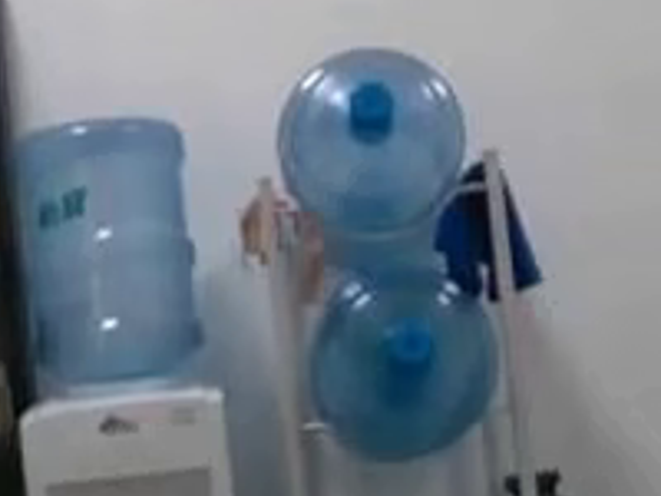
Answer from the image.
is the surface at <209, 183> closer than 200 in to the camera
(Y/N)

Y

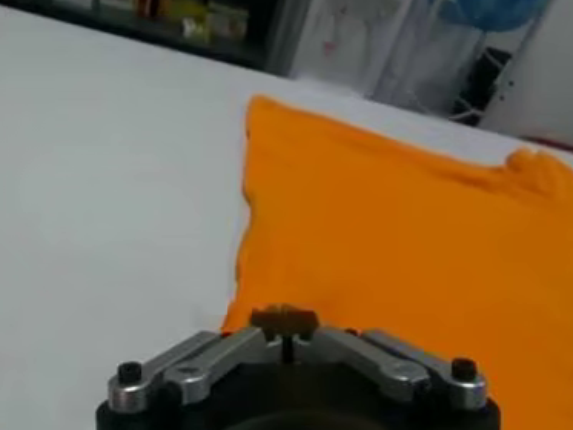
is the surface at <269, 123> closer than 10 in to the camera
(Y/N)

N

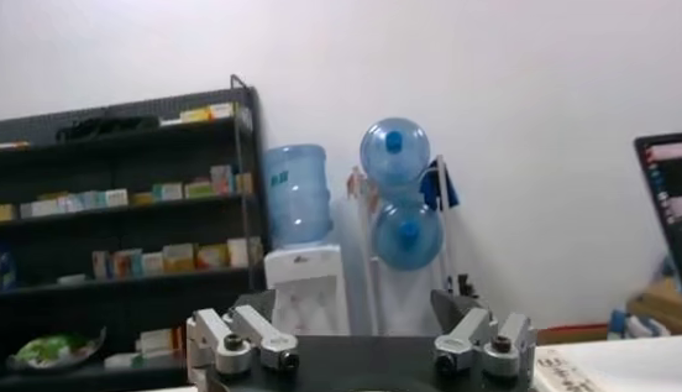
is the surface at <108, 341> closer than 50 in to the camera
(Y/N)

N

